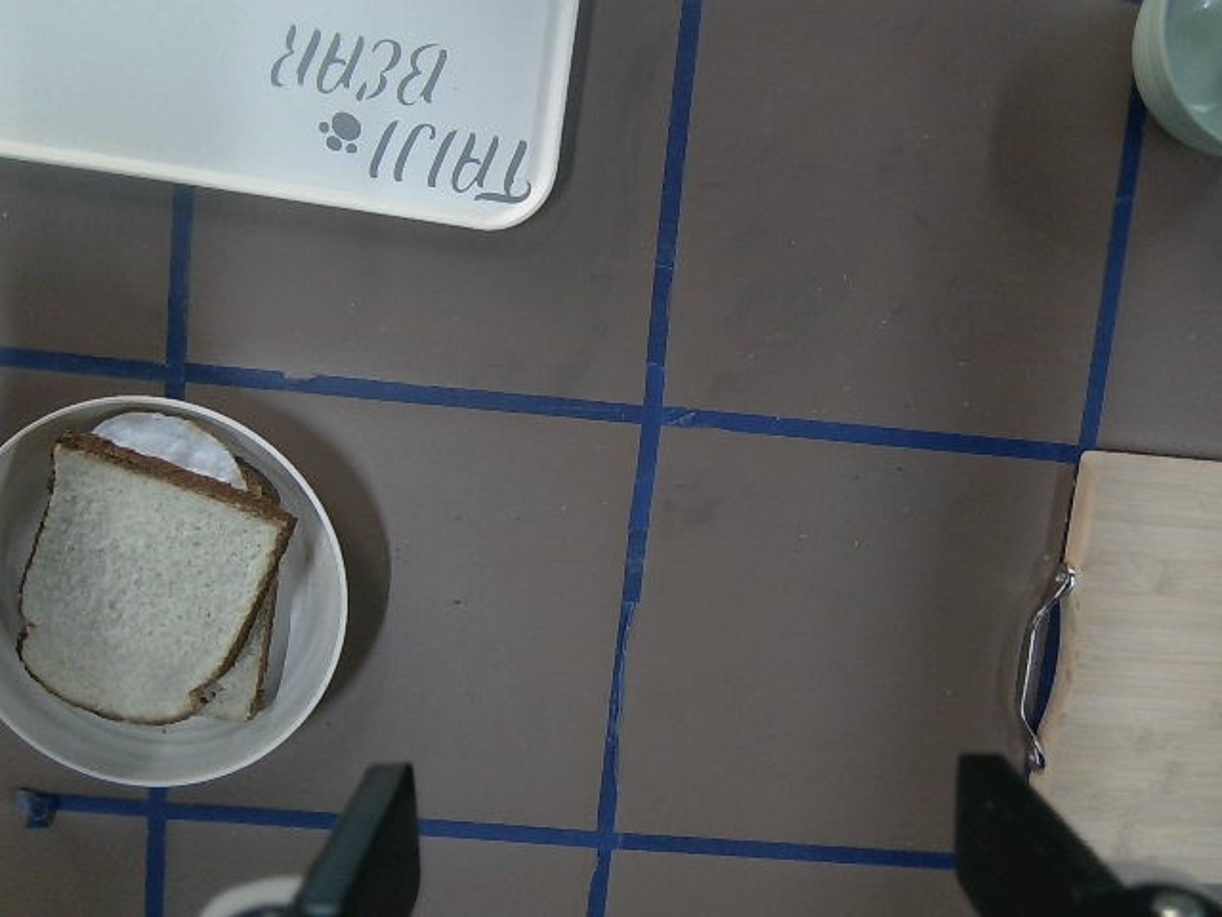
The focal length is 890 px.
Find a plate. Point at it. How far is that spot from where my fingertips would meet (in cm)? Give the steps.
Where the fingertips would meet: pixel (680, 778), depth ≈ 16.0 cm
Plate: pixel (197, 749), depth ≈ 46.4 cm
Ahead = object depth − fingertip depth = 46.4 − 16.0 = 30.4 cm
Right of the fingertips ≈ -23.0 cm
Down from the fingertips ≈ 9.5 cm
Straight-line distance = √(ahead² + right² + down²) = √(30.4² + (-23.0)² + 9.5²) = 39.3 cm
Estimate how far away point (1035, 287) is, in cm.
46.1
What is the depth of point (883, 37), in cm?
44.2
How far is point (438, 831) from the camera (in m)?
0.483
